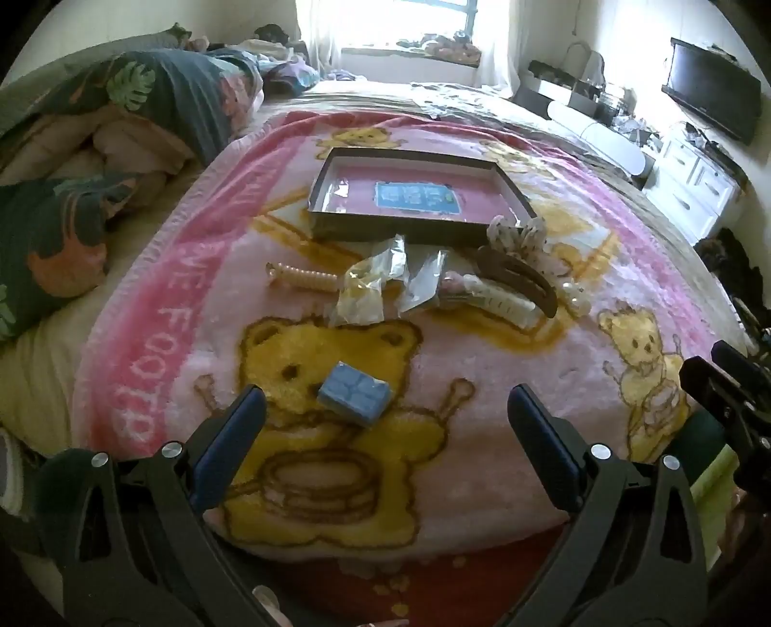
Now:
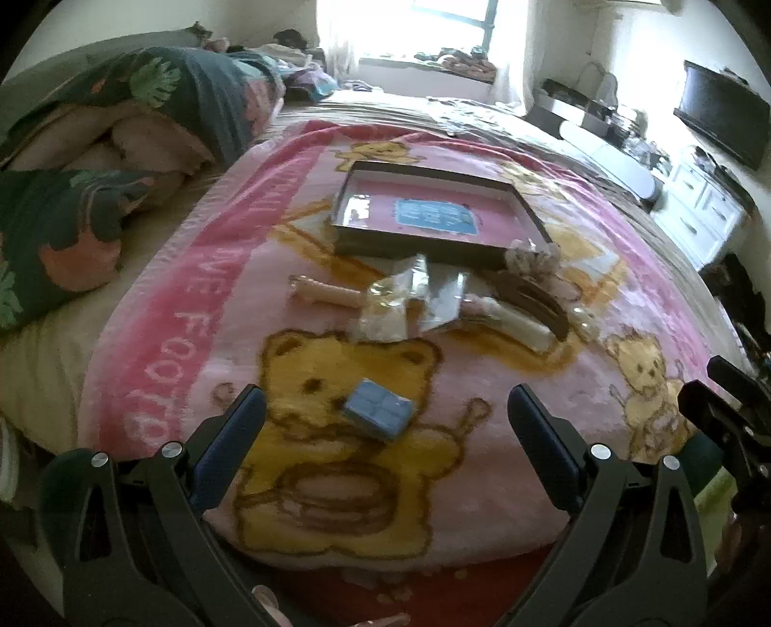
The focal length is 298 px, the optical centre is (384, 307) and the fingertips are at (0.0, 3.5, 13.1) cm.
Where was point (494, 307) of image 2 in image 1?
[476, 284]
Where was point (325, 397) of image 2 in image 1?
[303, 383]
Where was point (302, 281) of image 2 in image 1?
[279, 269]
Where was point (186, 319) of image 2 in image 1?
[169, 314]
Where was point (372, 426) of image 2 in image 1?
[348, 410]
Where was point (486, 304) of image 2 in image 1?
[468, 281]
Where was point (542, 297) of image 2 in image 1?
[528, 273]
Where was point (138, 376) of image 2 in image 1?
[124, 374]
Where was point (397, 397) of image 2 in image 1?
[373, 380]
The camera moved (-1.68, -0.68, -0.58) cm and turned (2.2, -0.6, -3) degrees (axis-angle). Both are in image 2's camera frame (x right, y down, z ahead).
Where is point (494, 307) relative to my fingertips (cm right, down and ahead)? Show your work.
Match in image 1: (476, 284)
Lens distortion: too large to triangulate
Depth by eye ~ 27.7 cm
Right of the camera ~ 10.7 cm
Down from the camera ~ 0.0 cm
From the fingertips = (right, down, depth) - fingertips = (10.7, 0.0, 27.7) - (0.0, 3.5, 13.1) = (10.7, -3.5, 14.6) cm
Between the fingers? no
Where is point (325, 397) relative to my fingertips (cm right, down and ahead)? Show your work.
Match in image 1: (303, 383)
Lens distortion: too large to triangulate
Depth by eye ~ 21.8 cm
Right of the camera ~ -4.5 cm
Down from the camera ~ 6.9 cm
From the fingertips = (right, down, depth) - fingertips = (-4.5, 6.9, 21.8) - (0.0, 3.5, 13.1) = (-4.5, 3.4, 8.7) cm
Between the fingers? no
